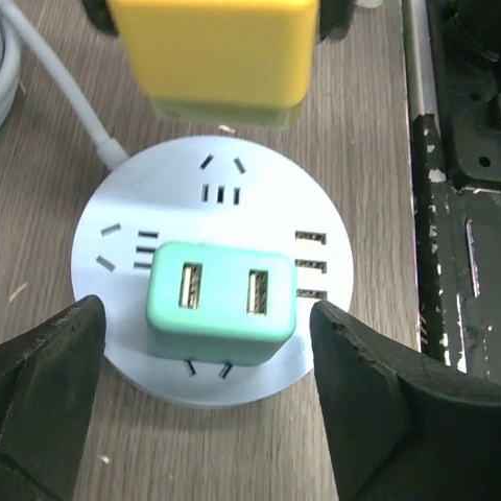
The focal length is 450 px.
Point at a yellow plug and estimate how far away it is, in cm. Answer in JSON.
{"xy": [218, 52], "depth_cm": 8.9}
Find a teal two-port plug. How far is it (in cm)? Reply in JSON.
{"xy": [221, 297], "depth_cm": 11.8}
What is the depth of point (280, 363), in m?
0.159
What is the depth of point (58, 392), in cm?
10.4
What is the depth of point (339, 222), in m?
0.181
